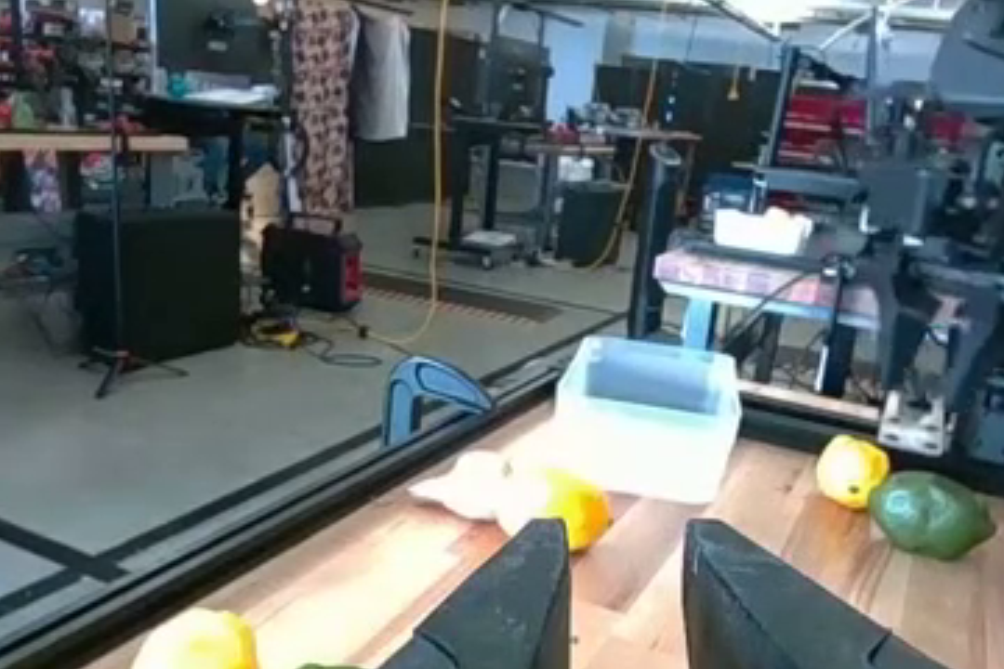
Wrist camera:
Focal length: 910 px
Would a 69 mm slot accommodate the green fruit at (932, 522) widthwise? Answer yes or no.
yes
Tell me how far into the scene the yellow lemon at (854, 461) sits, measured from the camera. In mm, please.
631 mm
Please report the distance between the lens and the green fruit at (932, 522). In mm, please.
565 mm
